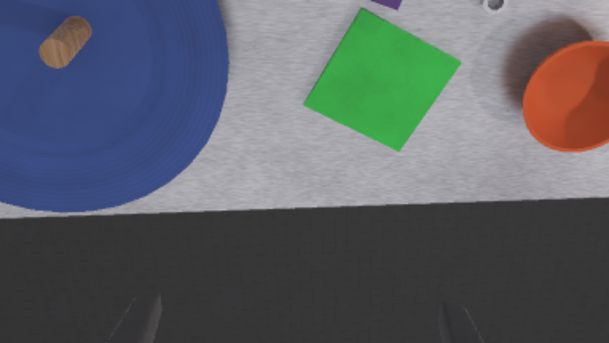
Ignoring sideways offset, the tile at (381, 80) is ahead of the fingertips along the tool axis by 35.0 cm.
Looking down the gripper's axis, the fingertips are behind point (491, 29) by 35.7 cm.
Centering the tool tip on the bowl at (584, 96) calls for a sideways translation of 19.7 cm to the right.
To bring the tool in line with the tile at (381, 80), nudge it right.
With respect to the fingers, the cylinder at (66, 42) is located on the left.
